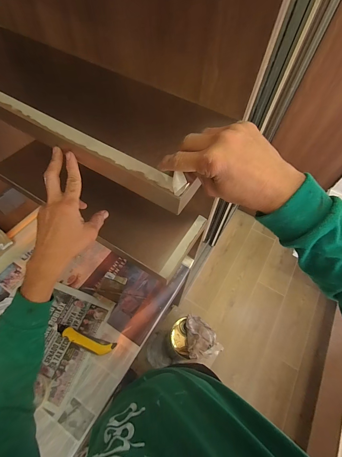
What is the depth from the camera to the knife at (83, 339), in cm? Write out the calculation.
Opposite edges: (56, 329), (113, 349)
Real size across the view ≈ 17.1 cm
Size in pixels = sqrt((113 - 56)^2 + (349 - 329)^2) = 60 px
Focal length ≈ 230 px
Depth = focal length * real size / size in pixels = 230 * 17.1 / 60 = 65.6 cm
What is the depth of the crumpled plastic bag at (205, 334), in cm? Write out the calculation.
Opposite edges: (197, 316), (197, 359)
Real size across the view ≈ 17.4 cm
Size in pixels = 359 - 316 = 43 px
Depth = focal length * real size / size in pixels = 230 * 17.4 / 43 = 93.1 cm
